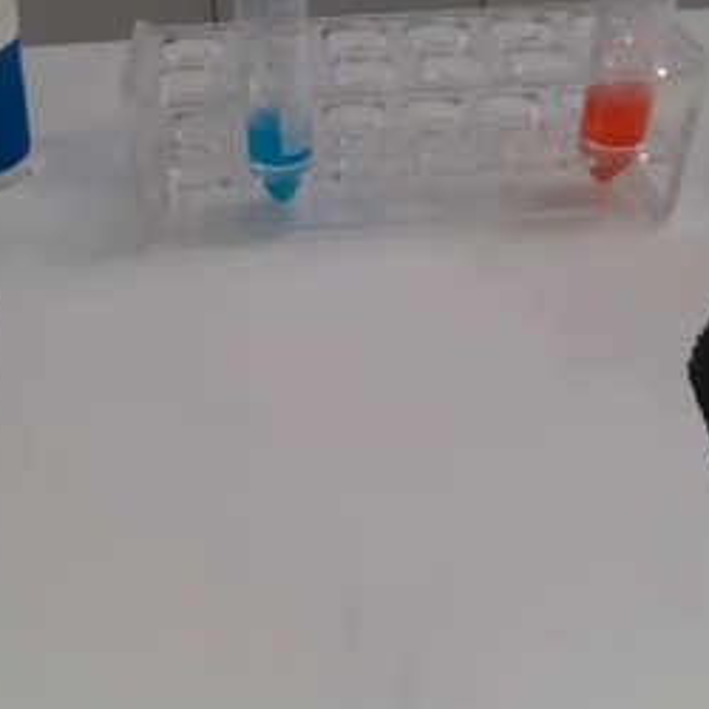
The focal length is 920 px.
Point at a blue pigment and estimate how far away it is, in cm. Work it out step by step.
Location: (282, 165)
Opposite edges: (249, 125), (299, 183)
Apparent size = √((299 − 249)² + (183 − 125)²) = 77 px
Actual size ≈ 3.3 cm
Distance = focal length × actual size / apparent size = 920 × 3.3 / 77 = 39.4 cm
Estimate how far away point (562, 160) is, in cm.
40.4
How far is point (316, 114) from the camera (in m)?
0.394
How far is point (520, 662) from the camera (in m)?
0.251
